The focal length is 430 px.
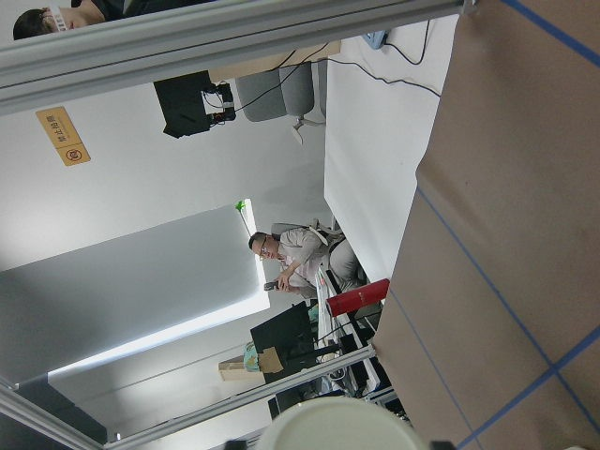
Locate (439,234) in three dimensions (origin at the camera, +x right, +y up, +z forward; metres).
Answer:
(0.270, -0.022, 0.847)

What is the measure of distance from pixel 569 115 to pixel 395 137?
644 mm

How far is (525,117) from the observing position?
1.813 ft

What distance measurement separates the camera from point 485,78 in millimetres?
600

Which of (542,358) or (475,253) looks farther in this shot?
(475,253)

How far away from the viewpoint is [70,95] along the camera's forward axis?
0.458 m

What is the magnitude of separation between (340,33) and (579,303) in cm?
45.7

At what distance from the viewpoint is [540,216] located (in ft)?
1.901

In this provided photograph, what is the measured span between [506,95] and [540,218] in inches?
6.73

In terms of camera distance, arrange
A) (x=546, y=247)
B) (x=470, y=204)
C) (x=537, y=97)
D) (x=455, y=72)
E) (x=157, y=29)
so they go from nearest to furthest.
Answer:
(x=157, y=29), (x=537, y=97), (x=546, y=247), (x=455, y=72), (x=470, y=204)

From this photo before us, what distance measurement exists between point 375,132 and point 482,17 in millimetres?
664

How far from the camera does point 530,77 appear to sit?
0.527 m

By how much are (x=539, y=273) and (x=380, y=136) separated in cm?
68.1

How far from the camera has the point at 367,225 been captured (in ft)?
4.939

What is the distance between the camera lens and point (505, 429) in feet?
2.708

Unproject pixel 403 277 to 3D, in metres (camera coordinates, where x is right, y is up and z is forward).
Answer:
(0.253, -0.135, 1.073)

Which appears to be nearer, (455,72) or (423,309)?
(455,72)

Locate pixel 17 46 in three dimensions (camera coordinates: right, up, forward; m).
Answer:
(-0.276, 0.173, 0.419)

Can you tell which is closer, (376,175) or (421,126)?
(421,126)

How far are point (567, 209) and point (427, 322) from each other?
1.799ft

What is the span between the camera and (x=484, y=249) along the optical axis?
72.4 centimetres

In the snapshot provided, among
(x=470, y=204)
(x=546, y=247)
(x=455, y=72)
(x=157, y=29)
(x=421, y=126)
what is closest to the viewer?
(x=157, y=29)

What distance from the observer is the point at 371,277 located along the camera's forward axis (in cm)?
162.2
